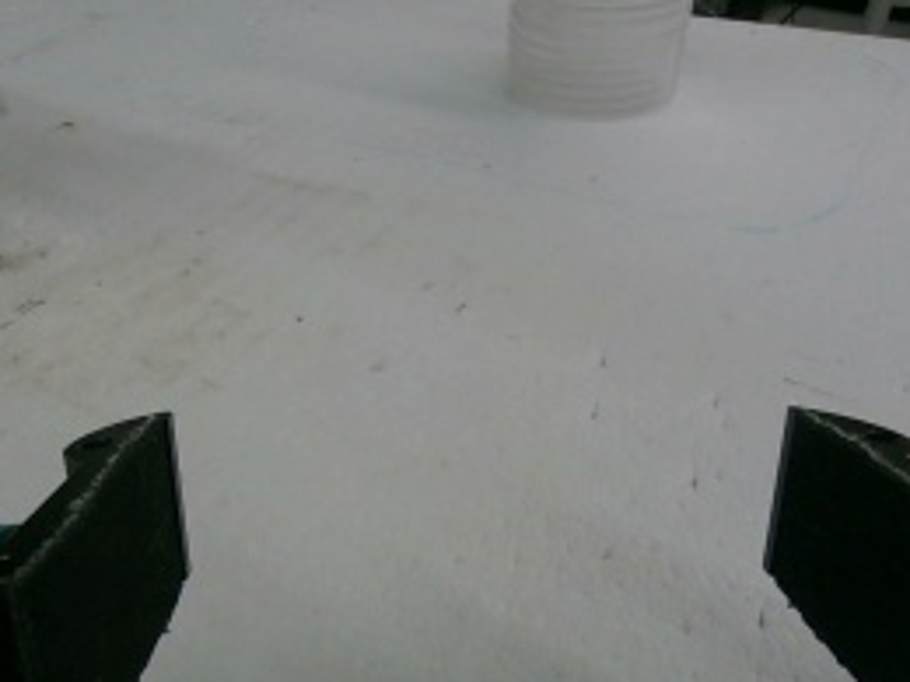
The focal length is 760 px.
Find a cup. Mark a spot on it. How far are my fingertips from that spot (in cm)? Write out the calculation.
Where the fingertips would meet: pixel (455, 463), depth: about 11.2 cm
Cup: pixel (593, 47), depth: about 27.9 cm
Ahead = object depth - fingertip depth = 27.9 - 11.2 = 16.7 cm
Right of the fingertips: about 6.4 cm
Down from the fingertips: about -14.3 cm
Straight-line distance = sqrt(ahead^2 + right^2 + down^2) = sqrt(16.7^2 + 6.4^2 + (-14.3)^2) = 22.9 cm
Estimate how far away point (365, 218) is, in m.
0.250
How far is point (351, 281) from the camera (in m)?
0.223
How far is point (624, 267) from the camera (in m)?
0.219
